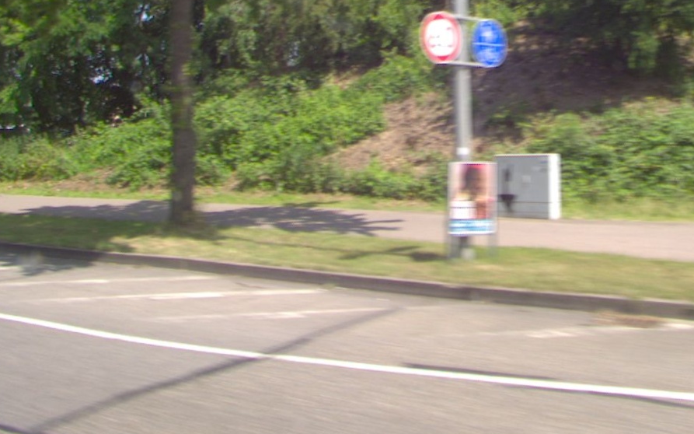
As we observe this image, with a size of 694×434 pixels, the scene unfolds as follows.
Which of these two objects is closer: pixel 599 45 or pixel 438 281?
pixel 438 281

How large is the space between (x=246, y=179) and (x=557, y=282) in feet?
43.0

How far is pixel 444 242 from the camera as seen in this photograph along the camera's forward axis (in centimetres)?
1135

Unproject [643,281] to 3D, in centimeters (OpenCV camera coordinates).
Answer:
(309, 66, 782)

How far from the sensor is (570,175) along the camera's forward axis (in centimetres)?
1634

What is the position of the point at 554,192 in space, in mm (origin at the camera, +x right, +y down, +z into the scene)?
(3712, -419, 13360)

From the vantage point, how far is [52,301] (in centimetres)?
828

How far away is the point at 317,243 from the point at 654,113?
10.7 metres

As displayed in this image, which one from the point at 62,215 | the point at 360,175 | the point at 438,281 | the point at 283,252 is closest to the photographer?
the point at 438,281

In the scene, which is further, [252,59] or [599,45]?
[252,59]

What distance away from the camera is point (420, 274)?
8757 millimetres

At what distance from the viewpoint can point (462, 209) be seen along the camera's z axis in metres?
9.42

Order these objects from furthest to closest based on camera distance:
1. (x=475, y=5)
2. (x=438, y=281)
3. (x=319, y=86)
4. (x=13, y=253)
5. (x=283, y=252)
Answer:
(x=475, y=5) > (x=319, y=86) > (x=13, y=253) > (x=283, y=252) > (x=438, y=281)

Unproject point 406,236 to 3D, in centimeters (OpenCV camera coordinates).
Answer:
(96, 28, 1210)

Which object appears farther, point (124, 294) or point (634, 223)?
point (634, 223)

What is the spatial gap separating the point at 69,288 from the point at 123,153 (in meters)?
16.4

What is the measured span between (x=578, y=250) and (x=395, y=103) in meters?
12.6

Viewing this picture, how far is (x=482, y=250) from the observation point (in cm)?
1022

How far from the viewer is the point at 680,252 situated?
984 centimetres

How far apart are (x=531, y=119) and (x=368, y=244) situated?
945cm

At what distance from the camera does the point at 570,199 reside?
15802 mm

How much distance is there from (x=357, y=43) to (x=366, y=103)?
3964 millimetres

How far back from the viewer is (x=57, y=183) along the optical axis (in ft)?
78.9
